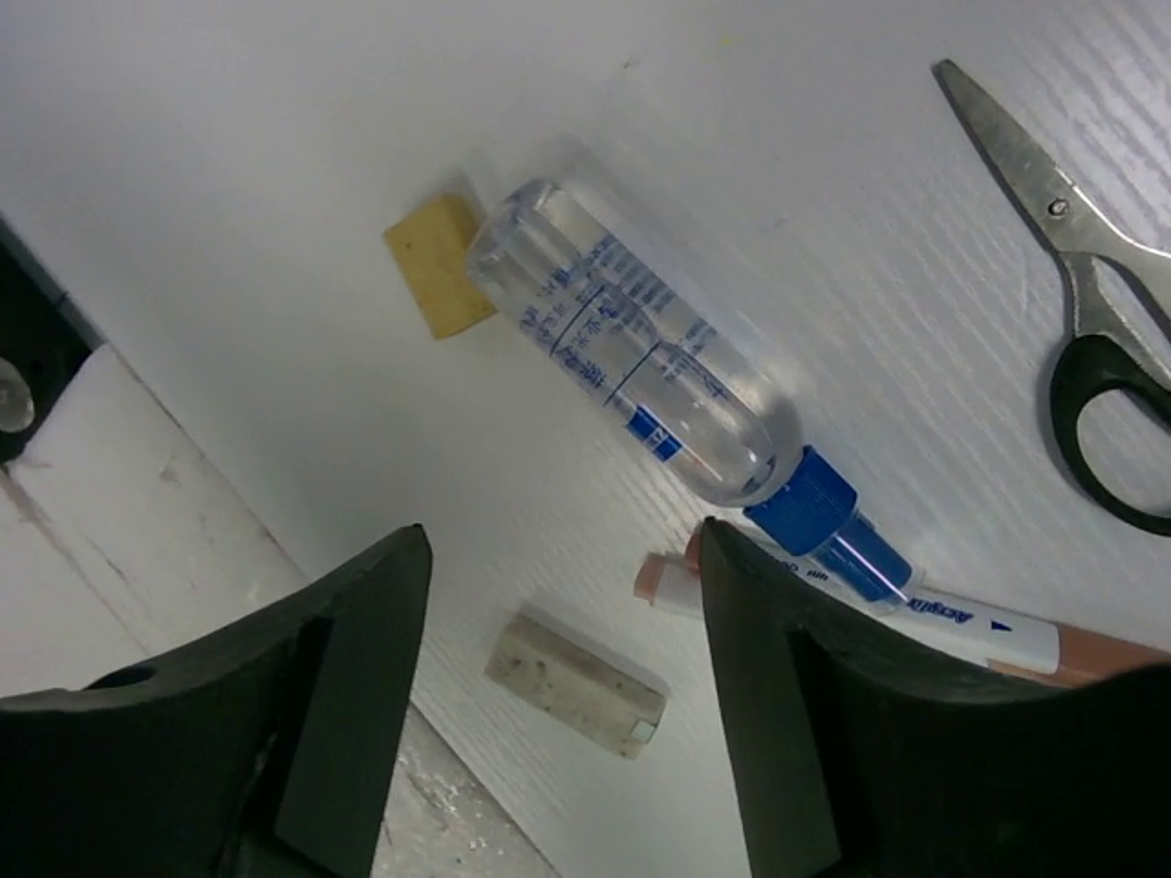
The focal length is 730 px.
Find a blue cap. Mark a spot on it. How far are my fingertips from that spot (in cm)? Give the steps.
Where the fingertips would meet: at (563, 537), depth ≈ 14.9 cm
Blue cap: at (811, 516), depth ≈ 17.0 cm
Forward = object depth - fingertip depth = 17.0 - 14.9 = 2.1 cm
Right of the fingertips ≈ 5.7 cm
Down from the fingertips ≈ -0.2 cm
Straight-line distance = √(forward² + right² + down²) = √(2.1² + 5.7² + (-0.2)²) = 6.1 cm
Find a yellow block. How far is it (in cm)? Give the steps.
Position in the image: (429, 242)
Edges: (419, 207), (477, 323)
Span in the image = √((477 - 419)² + (323 - 207)²) = 130 px
Physical span ≈ 3.3 cm
Depth = focal length × physical span / span in the image = 730 × 3.3 / 130 = 18.5 cm
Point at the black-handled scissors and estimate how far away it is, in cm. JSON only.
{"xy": [1104, 357], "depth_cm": 15.4}
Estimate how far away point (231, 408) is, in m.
0.241
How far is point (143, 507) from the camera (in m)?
0.268
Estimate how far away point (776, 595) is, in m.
0.101
